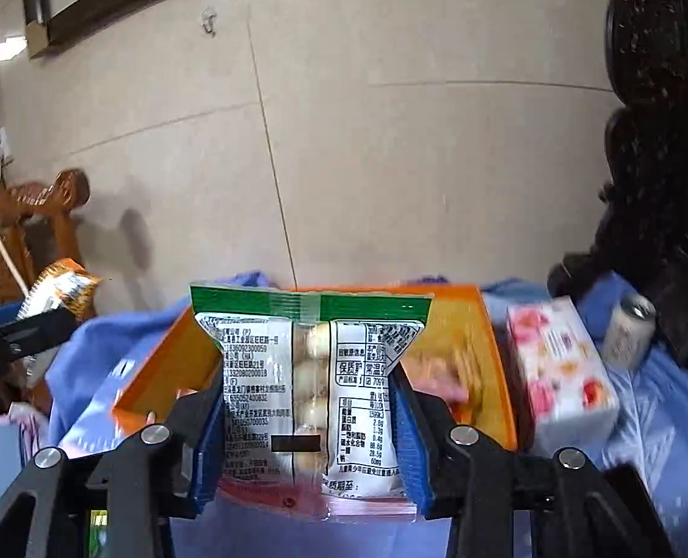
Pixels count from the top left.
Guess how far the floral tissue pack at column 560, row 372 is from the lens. 30.7 centimetres
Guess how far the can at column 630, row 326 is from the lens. 34.5 centimetres
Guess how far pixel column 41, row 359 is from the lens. 14.3 centimetres
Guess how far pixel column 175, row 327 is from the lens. 38.7 centimetres
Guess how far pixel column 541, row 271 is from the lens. 51.5 centimetres
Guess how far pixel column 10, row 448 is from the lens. 47.5 centimetres
